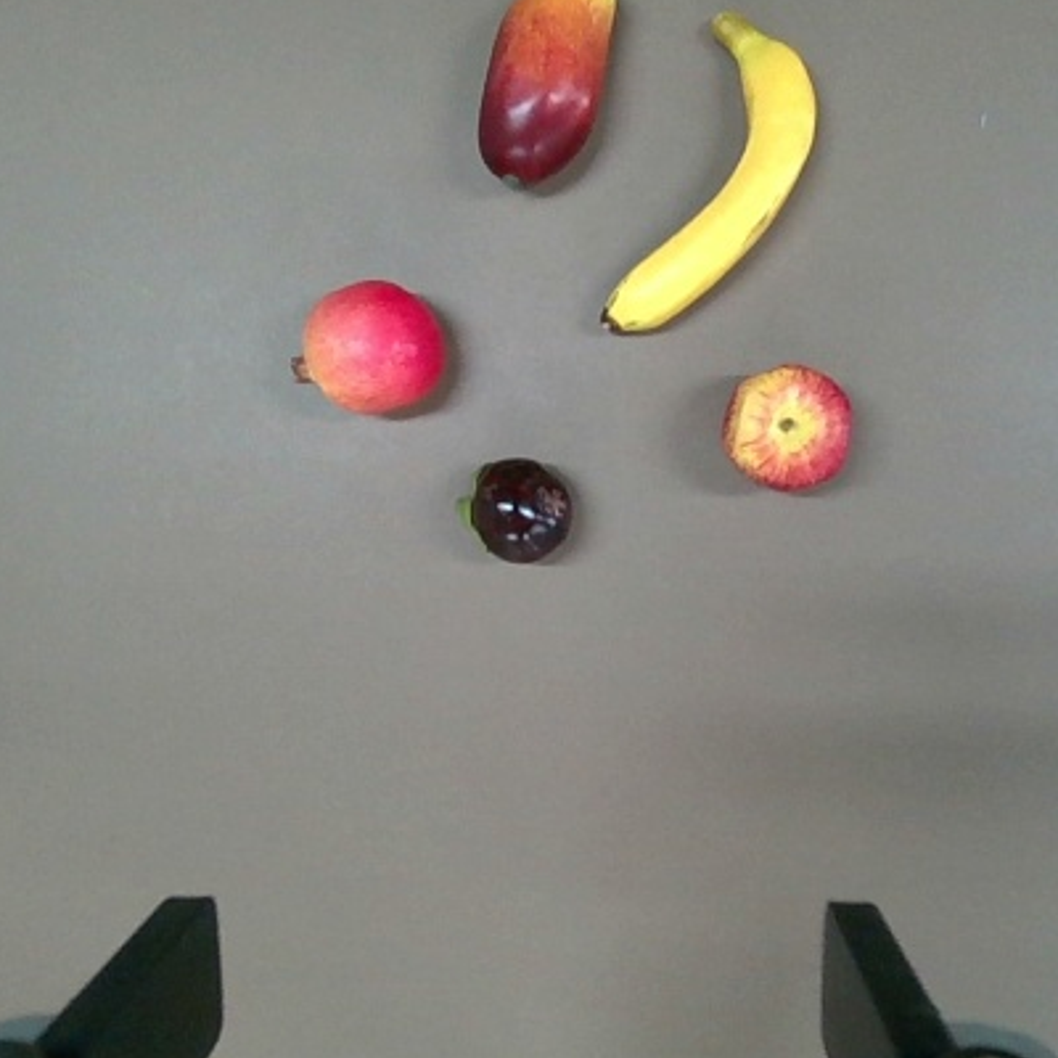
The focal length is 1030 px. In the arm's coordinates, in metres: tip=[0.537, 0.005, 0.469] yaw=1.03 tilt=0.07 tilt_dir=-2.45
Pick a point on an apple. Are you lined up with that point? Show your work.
Apple: at (789, 427)
Where the gripper would land: (621, 617)
Error right in the picture ≈ 0.095 m
Error up in the picture ≈ 0.110 m
Picture right, in the arm's axes = (cos(yaw), sin(yaw)) = (cos(1.03), sin(1.03)) = (0.515, 0.857)
Picture up, in the arm's axes = (-sin(yaw), cos(yaw)) = (-0.857, 0.515)
Move = error right × picture right + error up × picture up = 0.095 × (0.515, 0.857) + 0.110 × (-0.857, 0.515) = (-0.045, 0.138) m
New position = tip + move = (0.537, 0.005) + (-0.045, 0.138) = (0.492, 0.143) m
Distance to move = √((-0.045)² + 0.138²) = 0.145 m
Lined up (within 0.02 m)? 0.145 ≥ 0.02, so no
